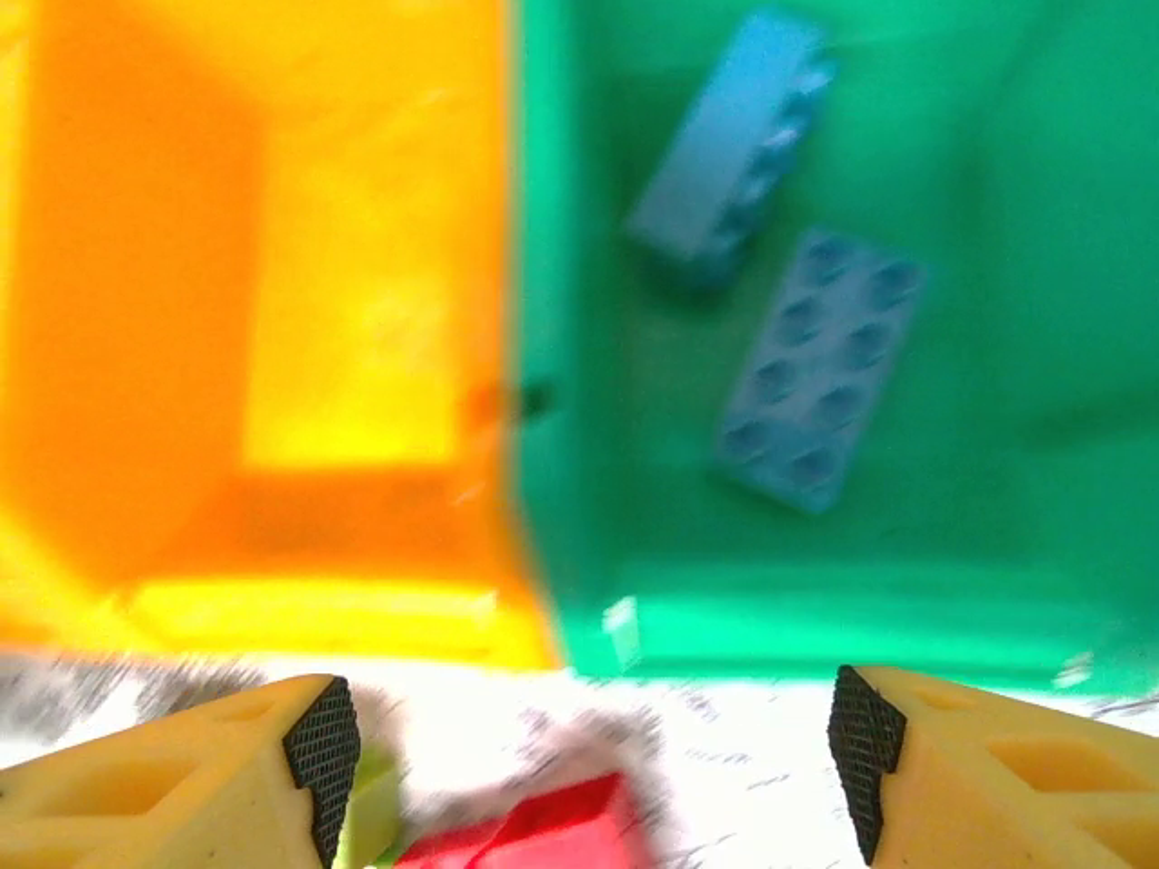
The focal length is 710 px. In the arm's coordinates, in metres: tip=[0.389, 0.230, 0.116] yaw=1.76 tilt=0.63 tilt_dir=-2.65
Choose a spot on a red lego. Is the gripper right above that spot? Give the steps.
Red lego: at (545, 833)
Going straight down, the gripper lands at: (648, 646)
Error right in the image ≈ -0.027 m
Error up in the image ≈ -0.045 m
Image right, in the arm's axes = (cos(yaw), sin(yaw)) = (cos(1.76), sin(1.76)) = (-0.188, 0.982)
Image up, in the arm's axes = (-sin(yaw), cos(yaw)) = (-0.982, -0.188)
Move = error right * image right + error up * image up = -0.027 * (-0.188, 0.982) + (-0.045) * (-0.982, -0.188) = (0.049, -0.018) m
New position = tip + move = (0.389, 0.230) + (0.049, -0.018) = (0.438, 0.212) m
Length of the move = sqrt(0.049^2 + (-0.018)^2) = 0.052 m
Lined up (within 0.02 m)? 0.052 >= 0.02, so no
